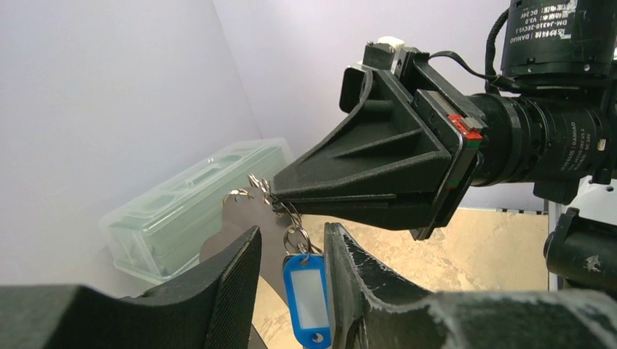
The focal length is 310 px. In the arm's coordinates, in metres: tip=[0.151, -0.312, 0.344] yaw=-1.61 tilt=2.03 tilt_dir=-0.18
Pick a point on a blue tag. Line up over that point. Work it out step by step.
Blue tag: at (305, 267)
Where the gripper would land: (296, 228)
Gap right in the image ≈ -0.001 m
Gap up in the image ≈ -0.007 m
Image right, in the arm's axes = (cos(yaw), sin(yaw)) = (cos(-1.61), sin(-1.61)) = (-0.039, -0.999)
Image up, in the arm's axes = (-sin(yaw), cos(yaw)) = (0.999, -0.039)
Move = gap right · image right + gap up · image up = -0.001 · (-0.039, -0.999) + (-0.007) · (0.999, -0.039) = (-0.007, 0.001) m
Goal = tip + move = (0.151, -0.312) + (-0.007, 0.001) = (0.144, -0.311) m
Length of the move = √((-0.007)² + 0.001²) = 0.007 m
Lined up already (within 0.02 m)? 0.007 < 0.02, so yes
